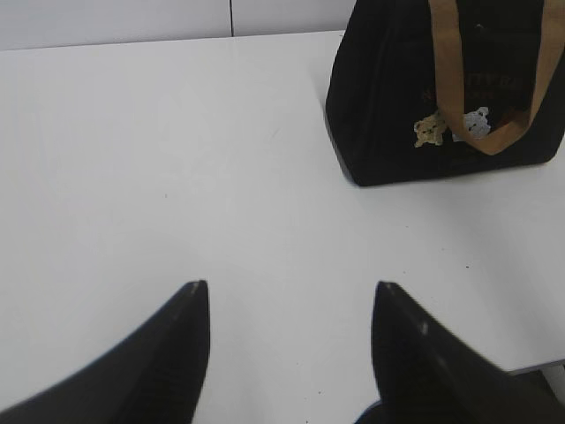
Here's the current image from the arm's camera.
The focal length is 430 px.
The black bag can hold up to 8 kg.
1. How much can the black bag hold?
Up to 8 kg
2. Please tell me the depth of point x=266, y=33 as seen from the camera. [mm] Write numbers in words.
six hundred eighty-eight millimetres
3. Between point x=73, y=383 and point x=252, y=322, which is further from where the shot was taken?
point x=252, y=322
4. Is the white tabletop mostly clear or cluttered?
Mostly clear
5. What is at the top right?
A black bag with tan straps
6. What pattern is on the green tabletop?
The tabletop is white and plain, not green
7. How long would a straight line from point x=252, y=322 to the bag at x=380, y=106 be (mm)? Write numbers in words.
two hundred twenty-four millimetres
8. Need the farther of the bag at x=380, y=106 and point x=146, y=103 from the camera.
point x=146, y=103
